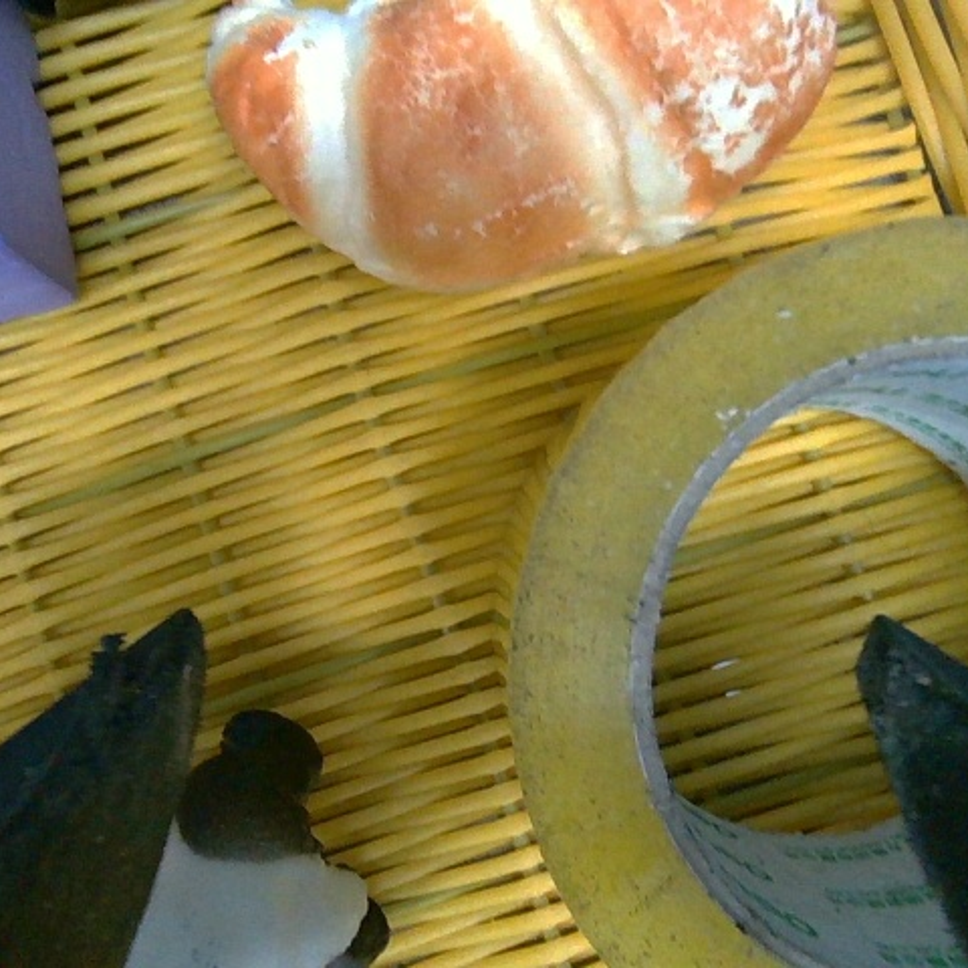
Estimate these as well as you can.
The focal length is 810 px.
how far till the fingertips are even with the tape 0.014 m.
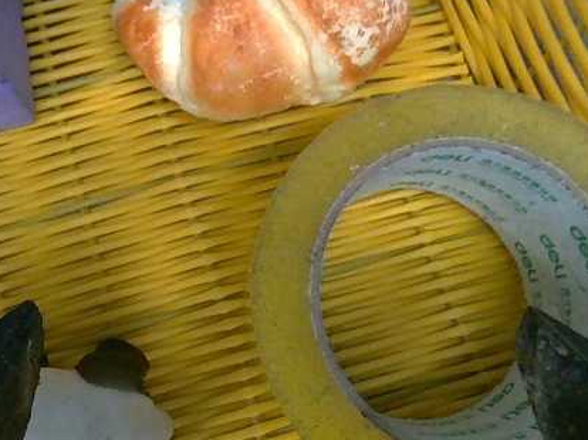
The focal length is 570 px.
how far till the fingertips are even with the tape 0.049 m.
